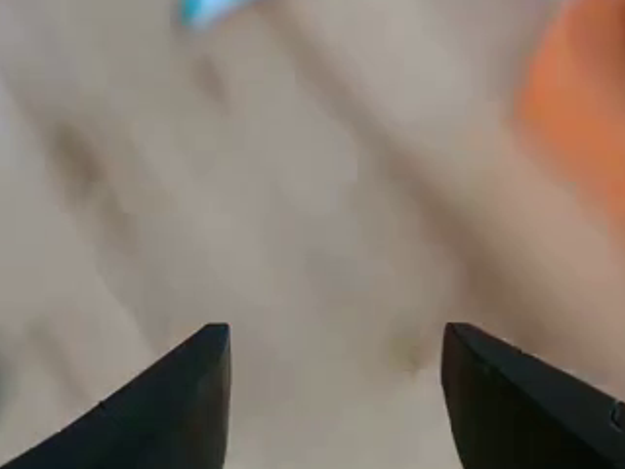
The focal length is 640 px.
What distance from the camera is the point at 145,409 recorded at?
0.070 m

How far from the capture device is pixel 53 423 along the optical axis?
0.828ft

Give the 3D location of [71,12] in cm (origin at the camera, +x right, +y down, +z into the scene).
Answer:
(-10.8, -9.9, 28.1)

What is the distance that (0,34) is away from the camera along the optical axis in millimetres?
279

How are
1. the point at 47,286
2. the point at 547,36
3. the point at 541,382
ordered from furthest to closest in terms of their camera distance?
the point at 547,36
the point at 47,286
the point at 541,382

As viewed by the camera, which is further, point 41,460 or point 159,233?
point 159,233

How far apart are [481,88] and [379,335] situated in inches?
4.59

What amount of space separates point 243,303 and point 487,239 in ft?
0.348

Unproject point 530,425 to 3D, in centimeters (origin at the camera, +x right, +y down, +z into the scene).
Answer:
(2.7, 2.4, 8.0)

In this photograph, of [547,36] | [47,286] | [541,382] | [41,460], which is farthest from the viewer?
[547,36]

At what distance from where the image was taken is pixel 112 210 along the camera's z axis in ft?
0.878

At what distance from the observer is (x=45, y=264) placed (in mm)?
263

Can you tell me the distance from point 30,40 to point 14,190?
68 millimetres

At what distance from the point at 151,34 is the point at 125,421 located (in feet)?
0.804

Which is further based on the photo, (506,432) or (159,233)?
(159,233)

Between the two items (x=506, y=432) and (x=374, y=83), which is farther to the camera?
(x=374, y=83)

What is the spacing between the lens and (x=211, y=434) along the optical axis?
82 mm

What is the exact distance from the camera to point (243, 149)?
27.4 cm

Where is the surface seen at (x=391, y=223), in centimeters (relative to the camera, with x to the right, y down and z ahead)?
(3.3, -0.4, 27.1)

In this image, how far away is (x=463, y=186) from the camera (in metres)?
0.274

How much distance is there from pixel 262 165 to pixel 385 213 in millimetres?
56

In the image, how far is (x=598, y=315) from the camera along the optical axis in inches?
10.52

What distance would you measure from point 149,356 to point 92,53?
0.135 metres
